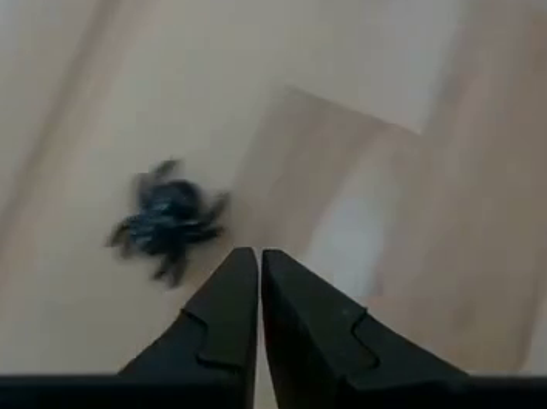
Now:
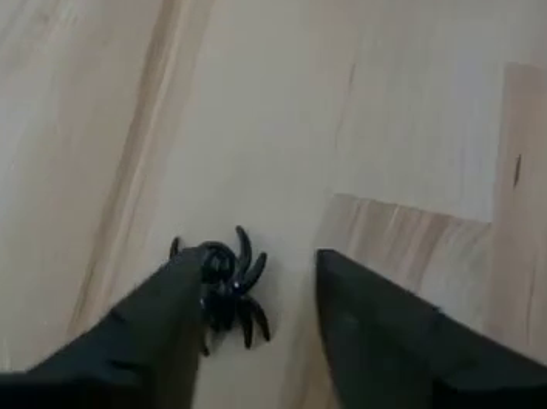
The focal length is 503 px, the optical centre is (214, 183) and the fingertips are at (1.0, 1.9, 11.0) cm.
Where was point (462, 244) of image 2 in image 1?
[387, 152]
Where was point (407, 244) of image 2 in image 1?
[337, 147]
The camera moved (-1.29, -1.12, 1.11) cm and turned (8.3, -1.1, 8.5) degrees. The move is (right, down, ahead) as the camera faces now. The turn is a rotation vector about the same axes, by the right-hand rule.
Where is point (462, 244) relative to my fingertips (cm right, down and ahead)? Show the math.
Match in image 1: (387, 152)
Lens distortion: small
Without the rotation = (387, 152) rotated by (-8.3, 1.1, -8.5) degrees = (396, 199)
Shift in x = 396 − 462 = -66 px
Pixels from centre = 396 − 214 = 182 px
Depth = (focal length × move right − pixels from centre × move ahead) ÷ shift = (503 × (-1.29) − 182 × 1.11) ÷ (-66) = (-648.87 − 202.02) ÷ (-66) = -850.89 ÷ (-66) = 12.9 cm
Right of the camera = (x − centre x) × depth ÷ focal length = (462 − 214) × 12.9 ÷ 503 = 6.4 cm
Down from the camera = (y − centre y) × depth ÷ focal length = (244 − 183) × 12.9 ÷ 503 = 1.6 cm
From the fingertips = (right, down, depth) − fingertips = (6.4, 1.6, 12.9) − (1.0, 1.9, 11.0) = (5.4, -0.3, 1.9) cm
Would the fingertips close on that exact spot? no
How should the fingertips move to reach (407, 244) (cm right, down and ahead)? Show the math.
Match in image 1: (337, 147)
Lens distortion: small
Without the rotation = (337, 147) rotated by (-8.3, 1.1, -8.5) degrees = (346, 201)
Shift in x = 346 − 407 = -61 px
Pixels from centre = 346 − 214 = 132 px
Depth = (focal length × move right − pixels from centre × move ahead) ÷ shift = (503 × (-1.29) − 132 × 1.11) ÷ (-61) = (-648.87 − 146.52) ÷ (-61) = -795.39 ÷ (-61) = 13.0 cm
Right of the camera = (x − centre x) × depth ÷ focal length = (407 − 214) × 13.0 ÷ 503 = 5.0 cm
Down from the camera = (y − centre y) × depth ÷ focal length = (244 − 183) × 13.0 ÷ 503 = 1.6 cm
From the fingertips = (right, down, depth) − fingertips = (5.0, 1.6, 13.0) − (1.0, 1.9, 11.0) = (4.0, -0.3, 2.0) cm
Would the fingertips close on that exact spot? no
